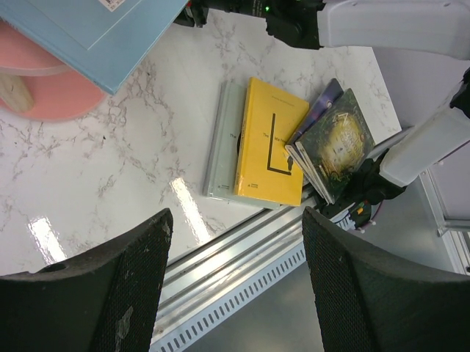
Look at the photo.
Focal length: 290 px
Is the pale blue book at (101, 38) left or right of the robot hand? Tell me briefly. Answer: The pale blue book at (101, 38)? left.
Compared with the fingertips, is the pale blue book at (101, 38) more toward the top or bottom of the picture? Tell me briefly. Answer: The pale blue book at (101, 38) is closer to the top edge than the fingertips.
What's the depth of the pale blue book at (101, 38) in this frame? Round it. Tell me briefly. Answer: The depth is 24 centimetres.
